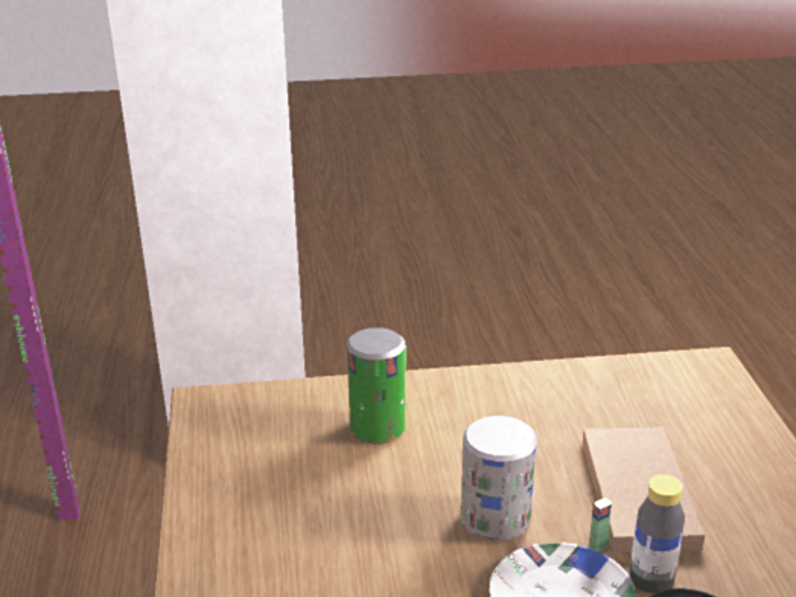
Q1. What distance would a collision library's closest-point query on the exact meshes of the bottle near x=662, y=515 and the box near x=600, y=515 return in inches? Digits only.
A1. 1.4

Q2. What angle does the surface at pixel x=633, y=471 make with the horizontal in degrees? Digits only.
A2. 0

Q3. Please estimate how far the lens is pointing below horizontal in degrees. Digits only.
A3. 29

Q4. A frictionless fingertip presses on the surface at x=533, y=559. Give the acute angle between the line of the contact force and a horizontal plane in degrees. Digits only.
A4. 67

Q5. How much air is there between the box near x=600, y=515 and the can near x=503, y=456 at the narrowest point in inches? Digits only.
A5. 2.5

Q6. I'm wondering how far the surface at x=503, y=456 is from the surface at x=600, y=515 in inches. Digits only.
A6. 4.5

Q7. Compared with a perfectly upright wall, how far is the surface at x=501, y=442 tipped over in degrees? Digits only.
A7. 90

